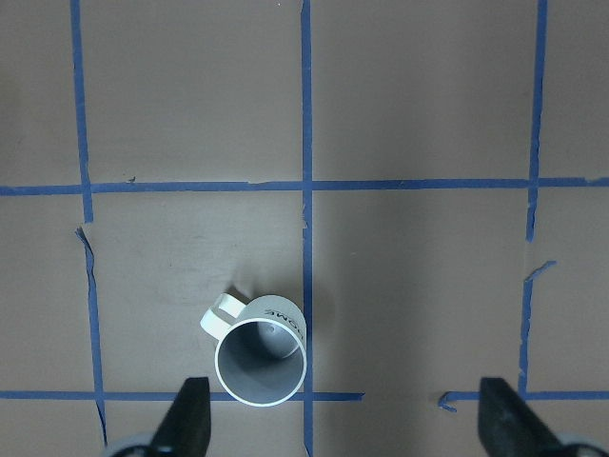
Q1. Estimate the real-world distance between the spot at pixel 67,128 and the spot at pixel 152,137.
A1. approximately 0.093 meters

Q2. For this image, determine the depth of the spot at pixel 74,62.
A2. approximately 0.462 meters

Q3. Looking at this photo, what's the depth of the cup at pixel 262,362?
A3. approximately 0.479 meters

